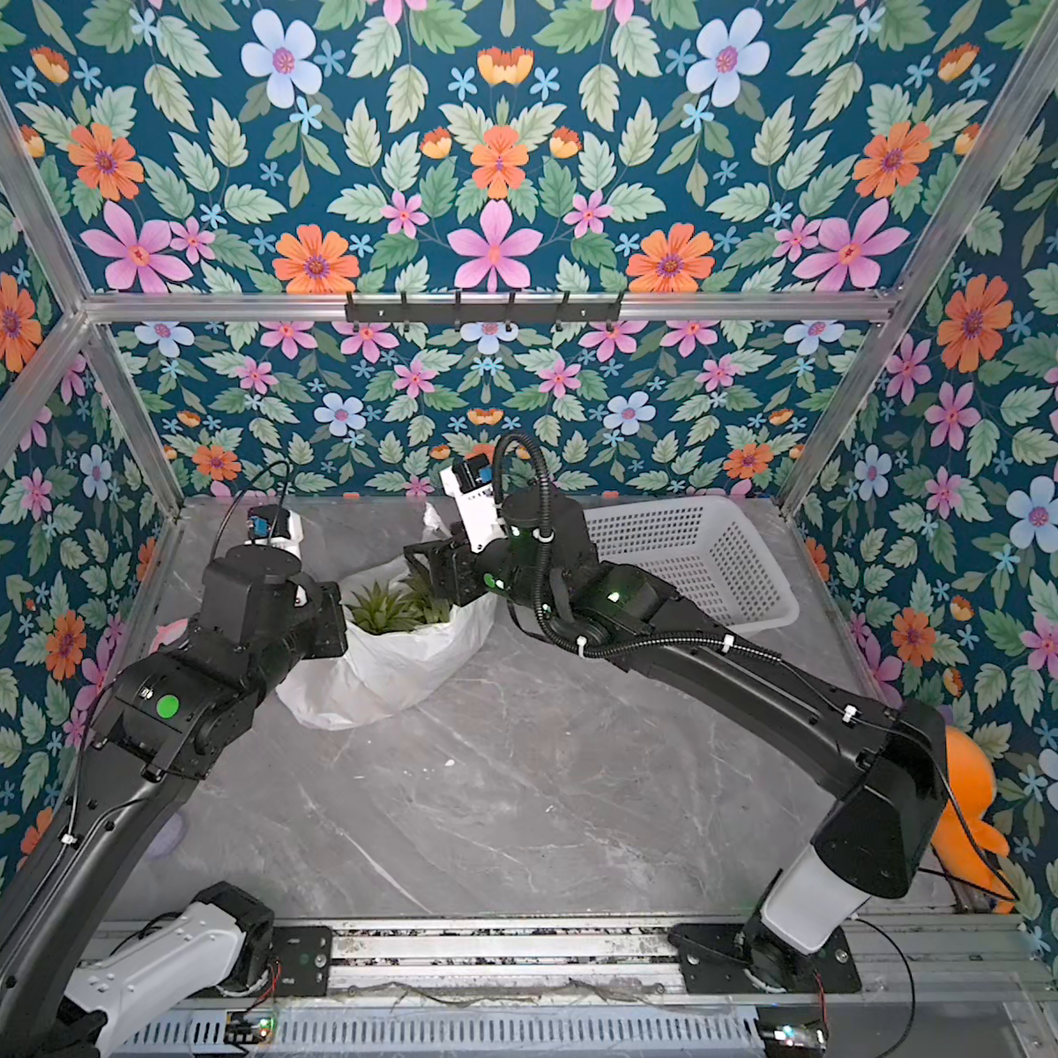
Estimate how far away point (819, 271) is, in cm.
92.4
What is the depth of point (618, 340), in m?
1.016
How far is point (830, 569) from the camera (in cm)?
115.6
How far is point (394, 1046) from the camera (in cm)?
70.4
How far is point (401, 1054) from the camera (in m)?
0.695
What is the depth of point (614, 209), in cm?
85.9
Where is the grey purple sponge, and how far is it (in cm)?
(171, 836), 82.2 cm
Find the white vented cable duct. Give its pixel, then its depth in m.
(654, 1031), 0.712 m
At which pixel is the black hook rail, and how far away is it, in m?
(403, 309), 0.939 m
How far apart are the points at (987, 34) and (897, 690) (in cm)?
84.0
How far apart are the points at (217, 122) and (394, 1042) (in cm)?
107.8
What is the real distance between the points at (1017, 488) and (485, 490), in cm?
67.0
